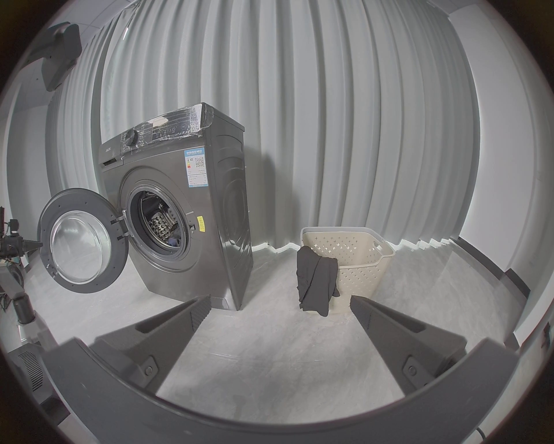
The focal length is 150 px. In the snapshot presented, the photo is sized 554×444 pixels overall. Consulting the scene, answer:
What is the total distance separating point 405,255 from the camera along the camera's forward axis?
1.005 m

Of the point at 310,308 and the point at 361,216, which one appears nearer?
the point at 310,308

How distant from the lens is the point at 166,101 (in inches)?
28.26

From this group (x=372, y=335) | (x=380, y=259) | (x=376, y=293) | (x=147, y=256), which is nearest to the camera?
(x=372, y=335)

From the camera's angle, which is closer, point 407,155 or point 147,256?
point 147,256

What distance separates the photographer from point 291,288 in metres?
0.808

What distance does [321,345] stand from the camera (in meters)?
0.499

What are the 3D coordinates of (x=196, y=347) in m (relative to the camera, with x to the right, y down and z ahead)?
(-0.348, 0.536, 0.470)

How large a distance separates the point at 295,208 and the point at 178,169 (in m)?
0.816

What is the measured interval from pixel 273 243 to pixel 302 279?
2.098ft

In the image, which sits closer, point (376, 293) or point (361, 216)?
point (376, 293)

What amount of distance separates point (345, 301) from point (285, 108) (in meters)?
1.082

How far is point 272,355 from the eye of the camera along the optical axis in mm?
471

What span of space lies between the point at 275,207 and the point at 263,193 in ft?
0.481

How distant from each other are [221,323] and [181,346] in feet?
2.319

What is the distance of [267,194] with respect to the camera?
101.1cm

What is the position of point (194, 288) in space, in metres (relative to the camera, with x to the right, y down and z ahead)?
(-0.383, 0.309, 0.599)

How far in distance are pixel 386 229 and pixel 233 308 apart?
1.277m

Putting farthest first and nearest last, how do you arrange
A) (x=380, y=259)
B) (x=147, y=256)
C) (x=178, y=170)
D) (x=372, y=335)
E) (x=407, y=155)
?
(x=407, y=155) → (x=147, y=256) → (x=380, y=259) → (x=178, y=170) → (x=372, y=335)

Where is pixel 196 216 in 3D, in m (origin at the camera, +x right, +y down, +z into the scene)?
(-0.263, -0.015, 0.447)

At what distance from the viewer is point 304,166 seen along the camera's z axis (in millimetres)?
925

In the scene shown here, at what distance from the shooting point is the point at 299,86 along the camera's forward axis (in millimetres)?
731

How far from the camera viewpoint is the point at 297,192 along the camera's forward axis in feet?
3.382
